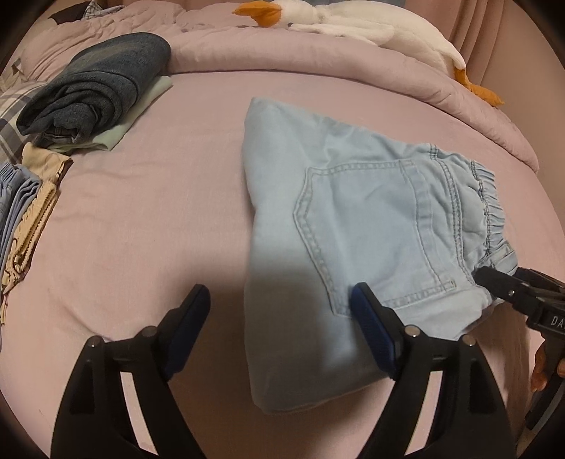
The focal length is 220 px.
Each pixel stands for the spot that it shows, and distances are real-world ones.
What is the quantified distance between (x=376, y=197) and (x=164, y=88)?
12.27 inches

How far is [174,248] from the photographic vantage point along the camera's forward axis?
11.9cm

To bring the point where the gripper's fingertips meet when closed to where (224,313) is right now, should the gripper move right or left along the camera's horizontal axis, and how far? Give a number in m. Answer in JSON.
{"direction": "left", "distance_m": 0.032}

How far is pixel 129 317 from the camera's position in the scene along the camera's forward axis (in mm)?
94

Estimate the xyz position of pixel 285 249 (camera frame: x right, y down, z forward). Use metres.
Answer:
(0.000, 0.008, 0.113)

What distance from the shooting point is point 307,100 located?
23.1cm

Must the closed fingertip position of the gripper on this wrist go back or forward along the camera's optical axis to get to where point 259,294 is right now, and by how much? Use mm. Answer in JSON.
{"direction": "back", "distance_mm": 26}

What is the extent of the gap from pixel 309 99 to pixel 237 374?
283 mm

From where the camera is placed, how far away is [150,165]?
0.508 feet

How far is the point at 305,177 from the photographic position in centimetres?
13.0

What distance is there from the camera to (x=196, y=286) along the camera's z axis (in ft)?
0.318

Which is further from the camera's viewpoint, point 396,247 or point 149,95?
point 149,95

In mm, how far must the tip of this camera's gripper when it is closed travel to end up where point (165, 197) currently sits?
106

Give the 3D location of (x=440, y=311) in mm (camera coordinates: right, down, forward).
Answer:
(93, 46, 100)

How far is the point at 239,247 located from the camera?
12.4cm

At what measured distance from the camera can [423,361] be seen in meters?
0.052

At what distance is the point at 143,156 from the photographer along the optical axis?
16.1cm

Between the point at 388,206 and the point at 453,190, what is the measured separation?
6.1 centimetres

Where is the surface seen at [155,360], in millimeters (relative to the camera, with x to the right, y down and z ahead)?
(-44, 43, 54)

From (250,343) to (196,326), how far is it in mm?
26

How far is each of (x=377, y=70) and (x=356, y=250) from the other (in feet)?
1.145

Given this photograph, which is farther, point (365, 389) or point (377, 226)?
point (377, 226)

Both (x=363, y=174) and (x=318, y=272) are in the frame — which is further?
(x=363, y=174)

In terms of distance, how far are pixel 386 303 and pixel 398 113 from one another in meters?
0.280

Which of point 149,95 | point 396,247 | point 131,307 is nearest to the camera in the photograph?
point 131,307

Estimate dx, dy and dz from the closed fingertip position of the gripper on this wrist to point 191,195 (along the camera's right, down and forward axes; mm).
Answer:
(-66, -61, 10)

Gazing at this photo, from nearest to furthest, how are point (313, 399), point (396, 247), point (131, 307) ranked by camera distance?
point (313, 399)
point (131, 307)
point (396, 247)
